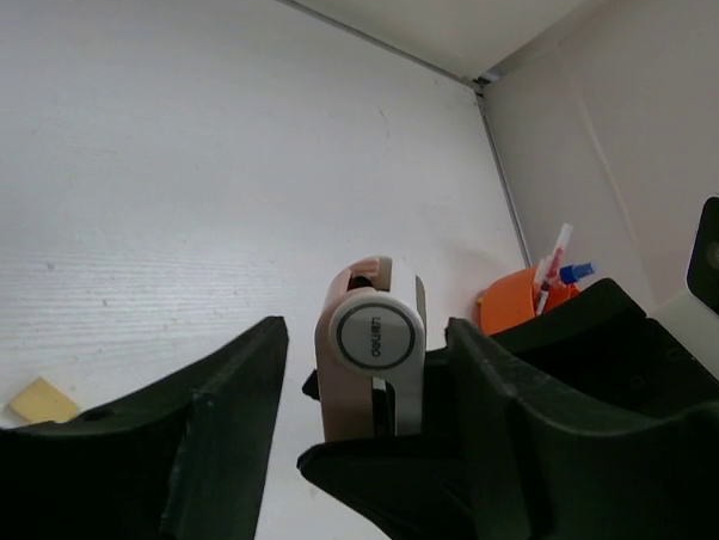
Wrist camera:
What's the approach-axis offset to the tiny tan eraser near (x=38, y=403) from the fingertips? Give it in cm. 3.5 cm from the fingertips.
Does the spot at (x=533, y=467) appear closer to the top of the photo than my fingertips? No.
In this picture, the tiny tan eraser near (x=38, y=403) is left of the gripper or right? Going by the photo, left.
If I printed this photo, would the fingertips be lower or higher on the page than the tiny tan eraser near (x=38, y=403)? The fingertips are higher in the photo.
